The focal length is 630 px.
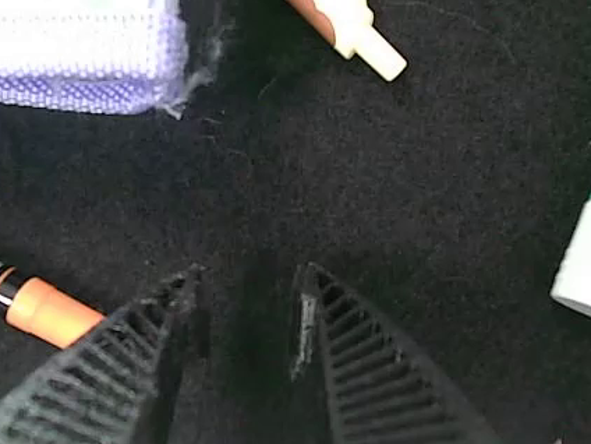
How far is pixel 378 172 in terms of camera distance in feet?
0.475

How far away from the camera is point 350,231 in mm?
144

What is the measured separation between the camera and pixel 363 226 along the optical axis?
5.69 inches

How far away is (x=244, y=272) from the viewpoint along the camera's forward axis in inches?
5.64

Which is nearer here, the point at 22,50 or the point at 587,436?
the point at 22,50

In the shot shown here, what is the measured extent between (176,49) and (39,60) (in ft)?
0.075

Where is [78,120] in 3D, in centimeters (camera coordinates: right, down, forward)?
(-5.0, -2.3, 14.2)

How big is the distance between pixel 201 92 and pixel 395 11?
0.159 feet

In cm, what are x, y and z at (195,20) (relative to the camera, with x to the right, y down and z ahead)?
(-2.3, -4.7, 14.4)

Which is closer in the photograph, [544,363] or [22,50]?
[22,50]

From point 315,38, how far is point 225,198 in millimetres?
43

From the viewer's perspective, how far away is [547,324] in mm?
146

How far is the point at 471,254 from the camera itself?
14.5 cm

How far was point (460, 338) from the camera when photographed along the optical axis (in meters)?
0.145

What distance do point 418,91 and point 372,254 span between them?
3.9 centimetres

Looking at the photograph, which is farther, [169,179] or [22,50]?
[169,179]

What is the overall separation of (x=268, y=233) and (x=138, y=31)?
5.9 cm

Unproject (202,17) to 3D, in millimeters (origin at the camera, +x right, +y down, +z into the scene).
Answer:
(-22, -48, 144)

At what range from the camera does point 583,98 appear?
0.483 feet

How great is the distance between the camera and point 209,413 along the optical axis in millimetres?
143

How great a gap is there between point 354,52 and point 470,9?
1.16 inches
